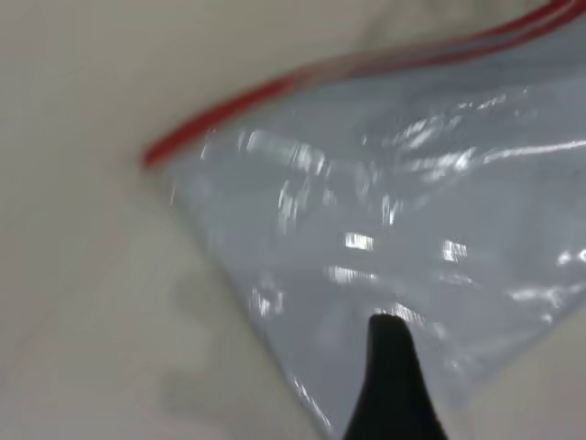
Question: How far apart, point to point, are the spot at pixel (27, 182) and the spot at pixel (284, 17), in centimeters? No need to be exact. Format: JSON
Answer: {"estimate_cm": 19}

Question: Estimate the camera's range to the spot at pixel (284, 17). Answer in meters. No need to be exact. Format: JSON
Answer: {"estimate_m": 0.36}

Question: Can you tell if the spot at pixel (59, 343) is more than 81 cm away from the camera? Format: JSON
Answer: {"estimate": false}

